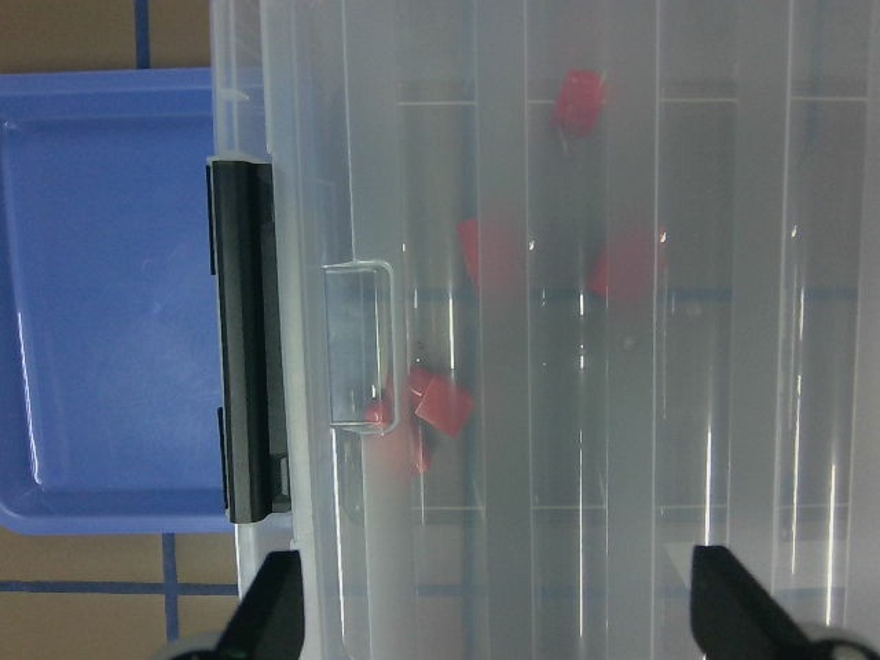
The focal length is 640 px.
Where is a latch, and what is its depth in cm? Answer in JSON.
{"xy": [249, 337], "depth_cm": 30.4}
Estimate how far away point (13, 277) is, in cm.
47.4
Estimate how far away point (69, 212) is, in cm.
47.0
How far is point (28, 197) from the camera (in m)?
0.469
